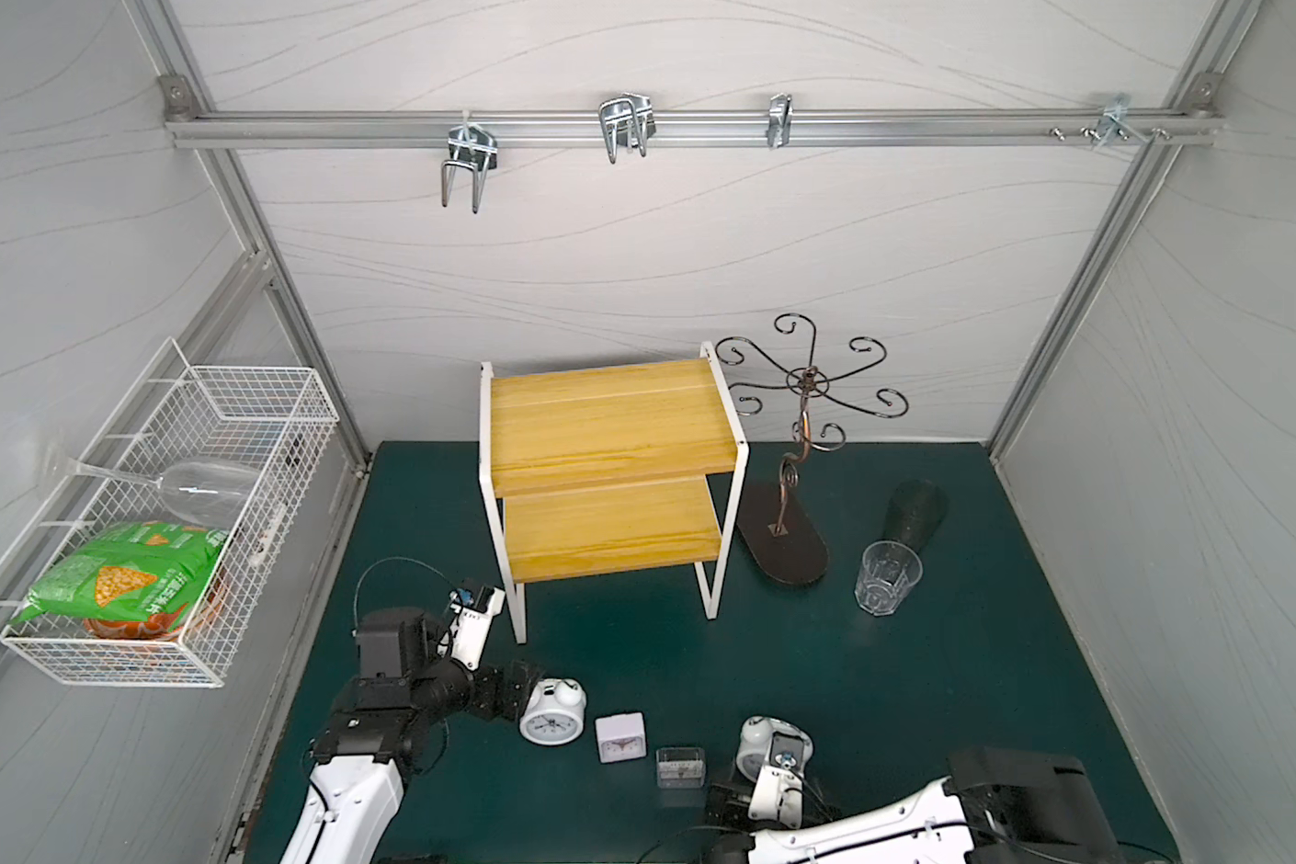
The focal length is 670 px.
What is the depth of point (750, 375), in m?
0.900
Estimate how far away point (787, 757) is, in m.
0.649
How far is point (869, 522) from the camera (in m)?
1.057
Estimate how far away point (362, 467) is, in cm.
123.9
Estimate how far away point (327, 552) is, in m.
1.141
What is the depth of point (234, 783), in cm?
89.2
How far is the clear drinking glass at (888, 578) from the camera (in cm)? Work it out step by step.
Physical span ~ 11.3 cm
Endpoints: (881, 614), (896, 541)
Span in pixels = sqrt((896 - 881)**2 + (614 - 541)**2) = 75 px
Depth = focal length * physical span / span in pixels = 670 * 11.3 / 75 = 100.9 cm
